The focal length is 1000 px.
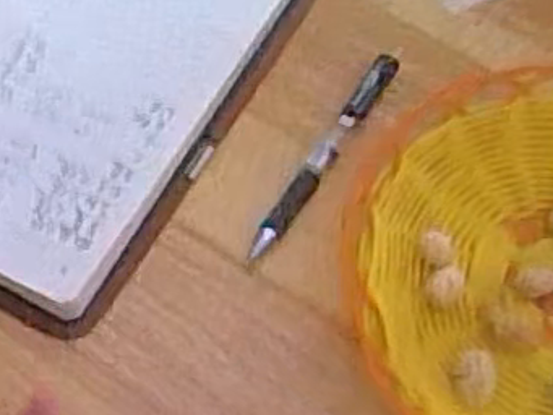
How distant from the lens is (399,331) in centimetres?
44.6

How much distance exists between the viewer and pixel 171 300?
0.448m

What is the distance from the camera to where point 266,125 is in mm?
505

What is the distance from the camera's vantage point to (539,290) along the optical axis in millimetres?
469

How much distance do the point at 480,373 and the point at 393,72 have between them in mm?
168

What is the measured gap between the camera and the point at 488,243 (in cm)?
47.7

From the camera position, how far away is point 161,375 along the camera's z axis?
428 millimetres

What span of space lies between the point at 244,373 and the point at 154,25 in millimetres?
184

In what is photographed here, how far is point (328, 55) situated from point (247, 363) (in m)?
0.181

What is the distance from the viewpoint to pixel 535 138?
501mm

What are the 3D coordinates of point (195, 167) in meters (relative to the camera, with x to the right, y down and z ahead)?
(-0.039, -0.019, 0.480)

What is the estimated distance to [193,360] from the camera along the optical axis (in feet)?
1.427

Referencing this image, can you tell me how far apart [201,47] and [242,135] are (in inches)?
1.87

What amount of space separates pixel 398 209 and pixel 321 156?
1.99 inches

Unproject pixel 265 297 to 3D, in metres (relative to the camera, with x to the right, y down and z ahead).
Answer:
(-0.006, 0.041, 0.454)

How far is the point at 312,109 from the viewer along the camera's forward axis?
0.513m

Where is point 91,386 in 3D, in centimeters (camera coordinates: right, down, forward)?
(-7.9, 7.7, 41.9)

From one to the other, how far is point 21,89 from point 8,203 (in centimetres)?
6.2
